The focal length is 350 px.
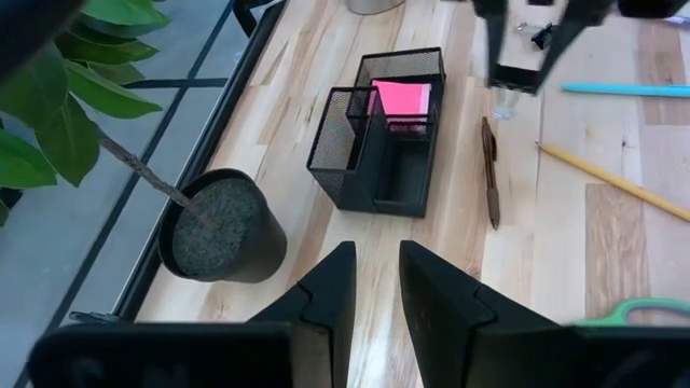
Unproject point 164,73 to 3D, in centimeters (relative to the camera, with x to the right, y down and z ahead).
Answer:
(-122.8, -83.0, 232.2)

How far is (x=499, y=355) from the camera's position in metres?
0.05

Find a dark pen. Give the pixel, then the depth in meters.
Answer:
(491,171), 0.383 meters

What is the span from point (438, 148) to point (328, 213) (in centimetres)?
15.5

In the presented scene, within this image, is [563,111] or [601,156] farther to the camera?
[563,111]

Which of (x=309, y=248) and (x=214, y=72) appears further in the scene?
(x=214, y=72)

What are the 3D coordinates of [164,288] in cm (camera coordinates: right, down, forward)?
(-23.8, 11.8, 45.1)

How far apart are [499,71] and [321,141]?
0.17 meters

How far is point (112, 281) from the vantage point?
5.582 feet

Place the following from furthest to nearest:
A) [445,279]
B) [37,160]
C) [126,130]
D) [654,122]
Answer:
1. [126,130]
2. [654,122]
3. [37,160]
4. [445,279]

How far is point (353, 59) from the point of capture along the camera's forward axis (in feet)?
1.76

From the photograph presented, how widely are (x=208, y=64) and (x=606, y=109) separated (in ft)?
7.59

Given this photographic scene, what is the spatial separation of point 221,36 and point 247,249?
2.41 metres

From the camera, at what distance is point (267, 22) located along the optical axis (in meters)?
0.64

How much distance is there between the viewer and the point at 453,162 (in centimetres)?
40.5

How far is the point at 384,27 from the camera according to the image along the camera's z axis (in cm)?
55.0

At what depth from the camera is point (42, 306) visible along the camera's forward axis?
5.813 ft

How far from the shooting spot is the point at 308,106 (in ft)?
1.71
